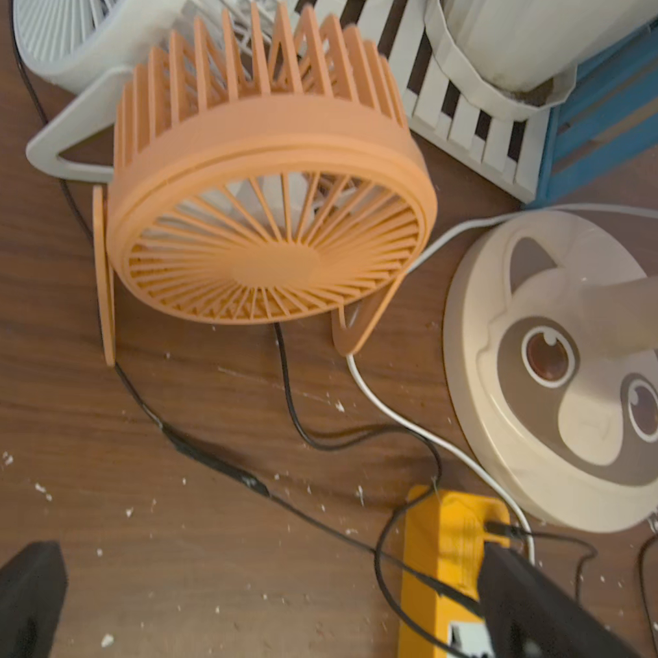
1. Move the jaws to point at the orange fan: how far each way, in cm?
0.1 cm right, 4.8 cm up
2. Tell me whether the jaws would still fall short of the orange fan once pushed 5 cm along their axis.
yes
